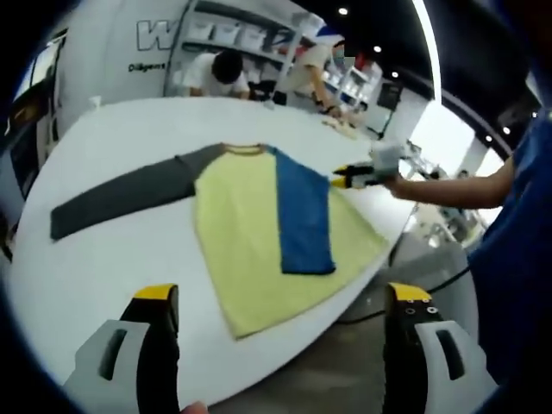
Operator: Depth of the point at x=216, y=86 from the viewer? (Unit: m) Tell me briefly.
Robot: The point at x=216, y=86 sits about 1.099 m away.
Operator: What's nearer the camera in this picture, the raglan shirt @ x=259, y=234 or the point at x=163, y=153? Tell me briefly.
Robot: The raglan shirt @ x=259, y=234 is in front.
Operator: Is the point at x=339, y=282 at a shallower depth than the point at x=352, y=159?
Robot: yes
